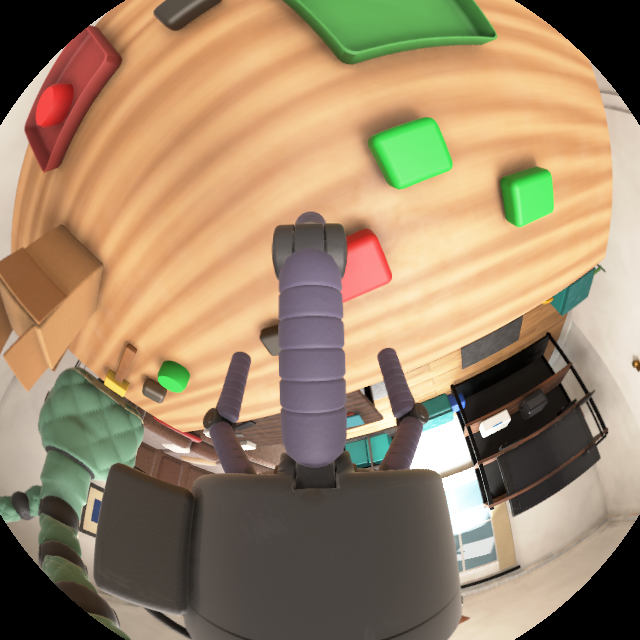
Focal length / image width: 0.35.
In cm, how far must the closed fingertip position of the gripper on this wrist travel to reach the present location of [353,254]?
8.2

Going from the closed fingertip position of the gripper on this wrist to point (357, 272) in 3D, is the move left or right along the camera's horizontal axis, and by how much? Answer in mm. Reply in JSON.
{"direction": "right", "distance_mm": 37}

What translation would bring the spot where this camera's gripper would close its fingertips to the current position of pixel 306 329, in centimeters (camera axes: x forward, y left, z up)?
(-9.2, -0.2, 0.0)

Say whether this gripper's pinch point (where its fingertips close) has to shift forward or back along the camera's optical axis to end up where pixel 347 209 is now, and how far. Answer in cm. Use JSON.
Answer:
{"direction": "forward", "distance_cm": 5.0}

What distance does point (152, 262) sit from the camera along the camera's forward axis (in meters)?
0.202

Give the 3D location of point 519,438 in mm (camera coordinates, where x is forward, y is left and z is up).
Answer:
(1201, -1712, -1017)

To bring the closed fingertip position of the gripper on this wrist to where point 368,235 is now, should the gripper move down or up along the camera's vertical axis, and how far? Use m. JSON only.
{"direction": "up", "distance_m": 0.072}

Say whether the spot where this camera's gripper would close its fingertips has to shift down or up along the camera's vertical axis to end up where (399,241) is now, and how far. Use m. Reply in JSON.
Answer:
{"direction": "up", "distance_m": 0.078}

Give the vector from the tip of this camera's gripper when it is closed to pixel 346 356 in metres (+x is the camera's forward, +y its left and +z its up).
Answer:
(0.176, -0.041, -0.049)

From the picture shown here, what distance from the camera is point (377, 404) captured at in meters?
2.167

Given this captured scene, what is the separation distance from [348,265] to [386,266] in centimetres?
3.5

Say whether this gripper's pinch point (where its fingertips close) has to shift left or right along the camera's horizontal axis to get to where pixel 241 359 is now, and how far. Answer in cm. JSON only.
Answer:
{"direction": "left", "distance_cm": 4.7}

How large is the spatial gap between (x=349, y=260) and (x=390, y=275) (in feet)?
0.141

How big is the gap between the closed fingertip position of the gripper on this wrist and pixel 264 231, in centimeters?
11.3

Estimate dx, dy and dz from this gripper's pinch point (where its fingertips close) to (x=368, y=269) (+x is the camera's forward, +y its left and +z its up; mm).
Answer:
(59, -47, 46)

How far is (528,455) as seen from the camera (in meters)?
1.091

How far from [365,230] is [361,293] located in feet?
0.193

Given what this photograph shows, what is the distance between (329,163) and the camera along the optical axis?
15.5cm

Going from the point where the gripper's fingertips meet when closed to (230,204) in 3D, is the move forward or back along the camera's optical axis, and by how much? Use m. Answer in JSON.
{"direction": "forward", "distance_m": 0.041}

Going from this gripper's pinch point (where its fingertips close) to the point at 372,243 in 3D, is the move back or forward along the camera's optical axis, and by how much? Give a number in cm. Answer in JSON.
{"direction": "forward", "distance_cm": 4.3}
